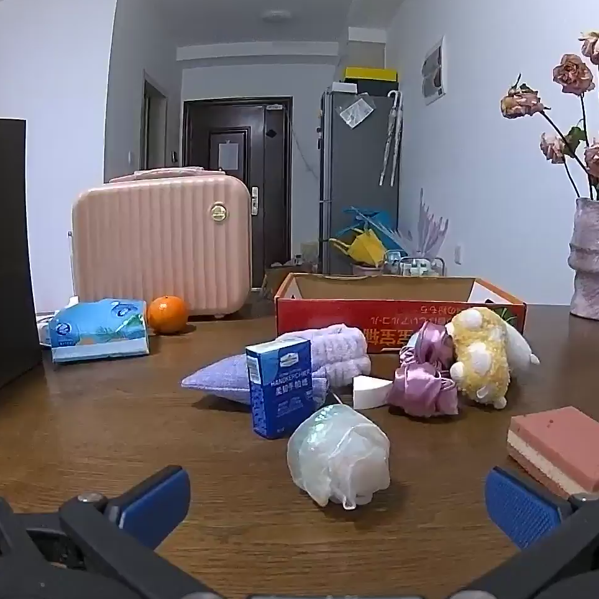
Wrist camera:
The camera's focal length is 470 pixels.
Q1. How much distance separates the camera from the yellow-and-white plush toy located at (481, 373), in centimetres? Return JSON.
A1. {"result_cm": 41.7}

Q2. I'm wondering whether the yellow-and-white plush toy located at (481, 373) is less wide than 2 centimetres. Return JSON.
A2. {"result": false}

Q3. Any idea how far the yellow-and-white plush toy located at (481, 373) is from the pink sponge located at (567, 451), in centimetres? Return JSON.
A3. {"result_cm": 13.7}

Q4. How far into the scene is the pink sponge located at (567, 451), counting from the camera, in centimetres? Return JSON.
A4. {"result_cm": 29.2}

